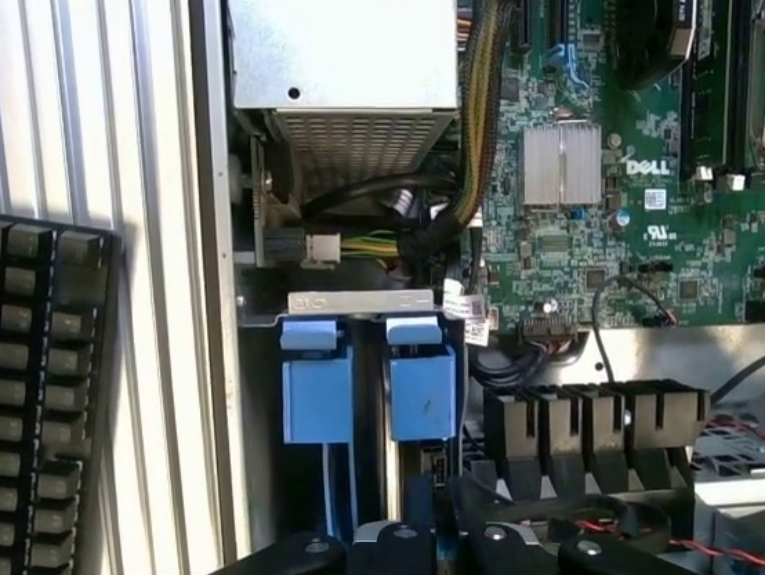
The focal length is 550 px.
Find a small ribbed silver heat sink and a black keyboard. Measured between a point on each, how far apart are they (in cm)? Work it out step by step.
Small ribbed silver heat sink: at (561, 163), depth ≈ 30.0 cm
Black keyboard: at (25, 430), depth ≈ 28.4 cm
Difference in the image plane ≈ 32.2 cm
Depth difference = 30.0 - 28.4 = 1.6 cm
Total distance = √(difference in the image plane² + depth difference²) = √(32.2² + 1.6²) = 32.2 cm
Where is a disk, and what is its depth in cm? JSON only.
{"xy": [421, 387], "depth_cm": 17.1}
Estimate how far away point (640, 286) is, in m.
0.310
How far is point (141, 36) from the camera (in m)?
0.301
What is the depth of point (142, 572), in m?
0.338
